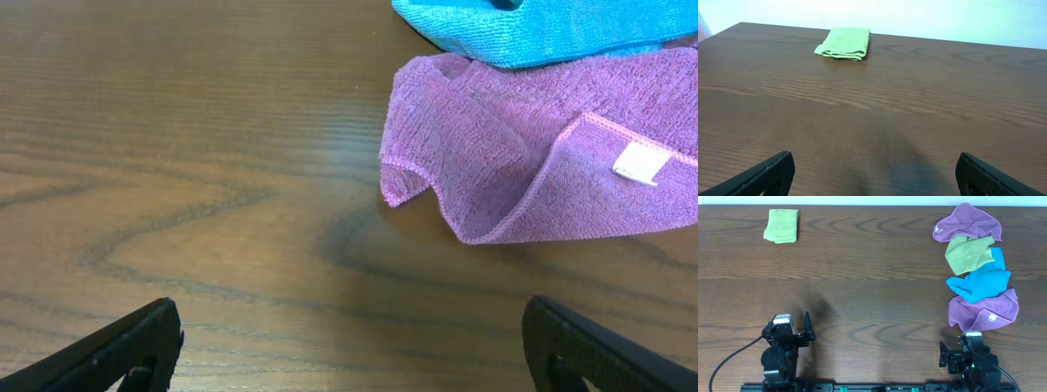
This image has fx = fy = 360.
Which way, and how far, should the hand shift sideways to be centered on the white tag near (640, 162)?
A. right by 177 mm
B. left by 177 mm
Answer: A
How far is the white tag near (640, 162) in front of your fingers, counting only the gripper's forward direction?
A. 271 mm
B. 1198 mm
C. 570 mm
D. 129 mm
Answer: D
